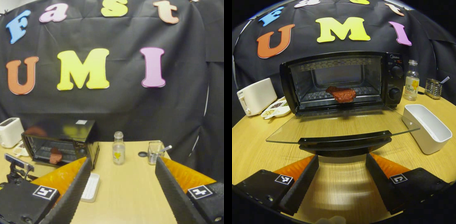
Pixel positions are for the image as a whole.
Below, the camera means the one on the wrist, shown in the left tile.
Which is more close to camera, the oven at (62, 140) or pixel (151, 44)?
The oven at (62, 140) is closer to the camera.
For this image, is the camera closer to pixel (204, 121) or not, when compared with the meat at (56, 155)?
No.
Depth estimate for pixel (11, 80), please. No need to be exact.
About 788 millimeters from the camera.
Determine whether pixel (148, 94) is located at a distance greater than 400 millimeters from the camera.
Yes.
